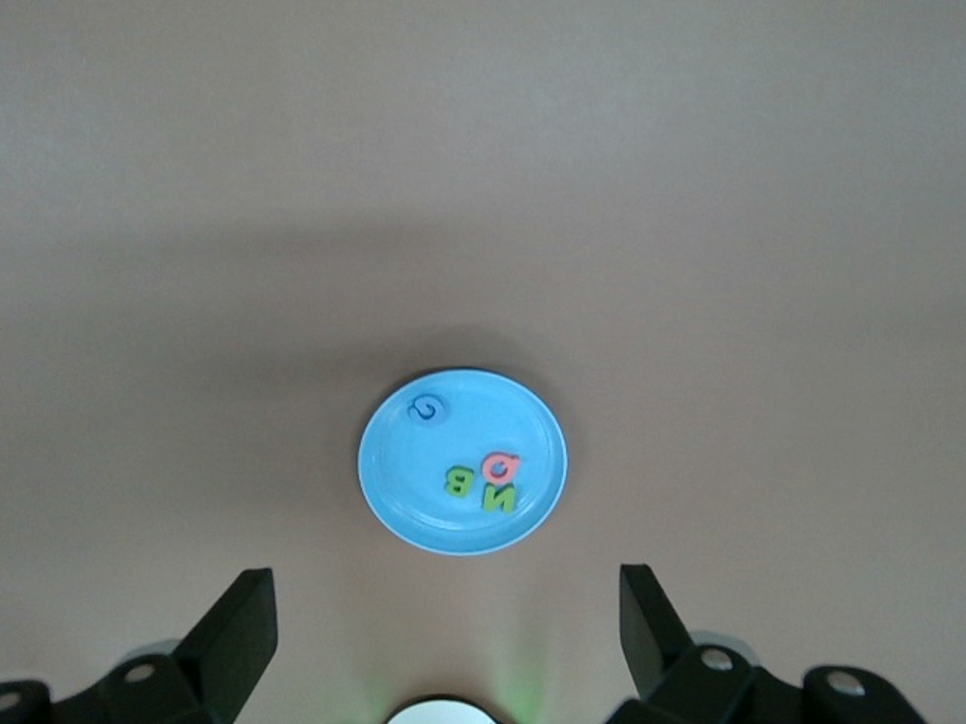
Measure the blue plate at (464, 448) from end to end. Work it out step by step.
True size ~ 19.7 cm
Opposite edges: (358, 462), (566, 462)
Size in pixels = 566 - 358 = 208 px
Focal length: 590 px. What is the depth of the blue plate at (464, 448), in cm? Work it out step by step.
Distance = focal length * true size / size in pixels = 590 * 19.7 / 208 = 55.9 cm
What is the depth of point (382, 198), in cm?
49.5
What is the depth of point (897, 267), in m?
0.533
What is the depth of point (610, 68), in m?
0.469
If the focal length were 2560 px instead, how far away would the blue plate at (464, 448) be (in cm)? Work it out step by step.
Distance = focal length * true size / size in pixels = 2560 * 19.7 / 208 = 242.5 cm
